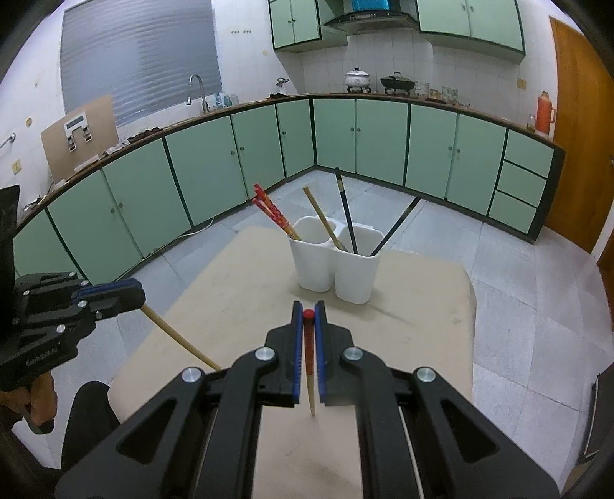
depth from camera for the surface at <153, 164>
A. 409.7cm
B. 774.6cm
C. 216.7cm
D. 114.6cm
D

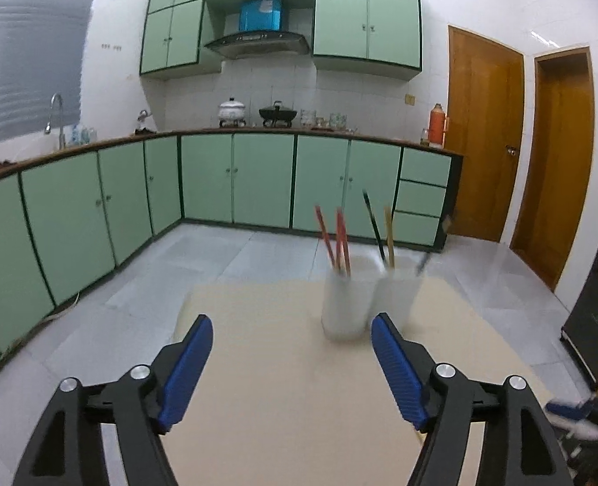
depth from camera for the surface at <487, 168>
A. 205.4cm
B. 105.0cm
A

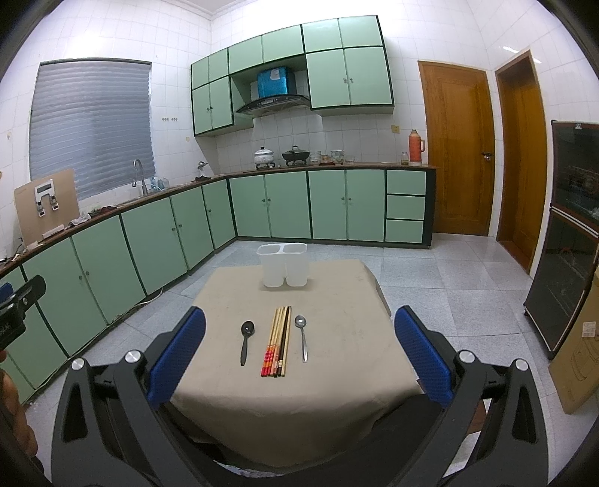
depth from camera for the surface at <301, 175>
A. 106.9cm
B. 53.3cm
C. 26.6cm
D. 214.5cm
D

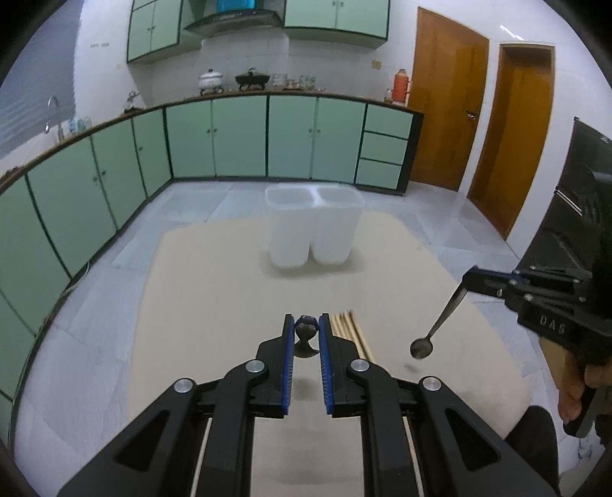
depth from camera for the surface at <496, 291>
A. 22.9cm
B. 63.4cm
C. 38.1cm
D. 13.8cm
D

